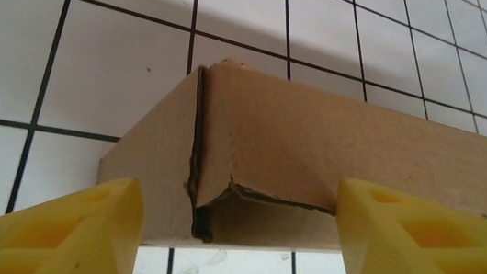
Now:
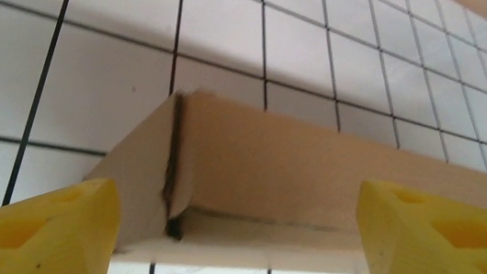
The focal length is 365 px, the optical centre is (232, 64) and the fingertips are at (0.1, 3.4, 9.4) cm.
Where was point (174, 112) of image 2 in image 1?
[197, 88]
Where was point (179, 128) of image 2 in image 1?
[204, 106]
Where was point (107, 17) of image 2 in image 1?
out of view
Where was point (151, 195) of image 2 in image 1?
[173, 187]
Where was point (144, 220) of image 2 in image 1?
[166, 215]
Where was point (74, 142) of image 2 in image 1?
[86, 126]
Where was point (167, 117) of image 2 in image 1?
[190, 94]
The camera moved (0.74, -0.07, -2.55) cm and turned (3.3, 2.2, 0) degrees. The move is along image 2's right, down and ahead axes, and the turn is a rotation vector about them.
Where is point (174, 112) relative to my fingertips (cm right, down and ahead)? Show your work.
In image 1: (197, 88)
Lens distortion: small
With the camera's turn undone = (197, 88) rotated by (-3.3, -2.2, 0) degrees = (183, 109)
Parallax in x = 183 - 174 = 9 px, too small to triangulate
Depth ≈ 13.7 cm
Right of the camera = (x - centre x) · depth / focal length = (174 - 232) · 13.7 / 365 = -2.2 cm
Down from the camera = (y - centre y) · depth / focal length = (112 - 64) · 13.7 / 365 = 1.8 cm
Offset = (right, down, depth) - fingertips = (-2.2, 1.8, 13.7) - (0.1, 3.4, 9.4) = (-2.3, -1.6, 4.3) cm
Would closing now pinch that exact spot? no
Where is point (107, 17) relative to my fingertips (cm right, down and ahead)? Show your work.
In image 1: out of view, so can't triangulate
Depth ≈ 31.3 cm
Right of the camera = (x - centre x) · depth / focal length = (107 - 232) · 31.3 / 365 = -10.7 cm
Down from the camera = (y - centre y) · depth / focal length = (17 - 64) · 31.3 / 365 = -4.0 cm
Offset = (right, down, depth) - fingertips = (-10.7, -4.0, 31.3) - (0.1, 3.4, 9.4) = (-10.8, -7.4, 21.9) cm
Would closing now pinch that exact spot? no
